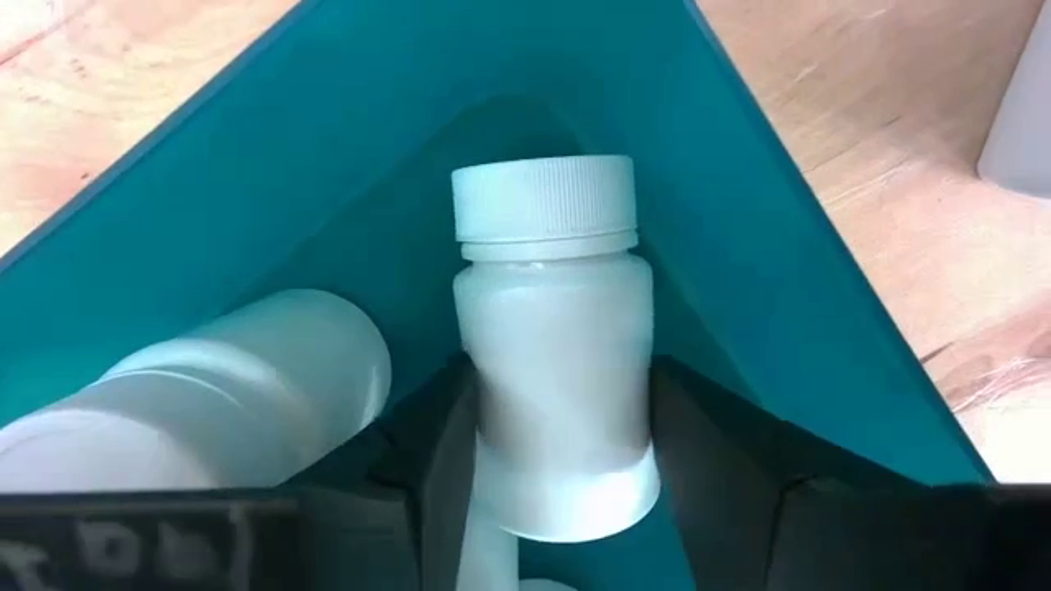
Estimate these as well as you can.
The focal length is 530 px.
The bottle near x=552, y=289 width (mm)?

33 millimetres, roughly.

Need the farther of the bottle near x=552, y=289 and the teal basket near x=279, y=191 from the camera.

The teal basket lies farther out.

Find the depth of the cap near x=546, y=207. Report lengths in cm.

The cap near x=546, y=207 sits about 9 centimetres away.

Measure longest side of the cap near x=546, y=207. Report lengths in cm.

Somewhere around 3 centimetres.

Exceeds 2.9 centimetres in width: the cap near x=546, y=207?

No

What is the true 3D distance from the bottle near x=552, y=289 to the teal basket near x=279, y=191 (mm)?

I'd say 74 millimetres.

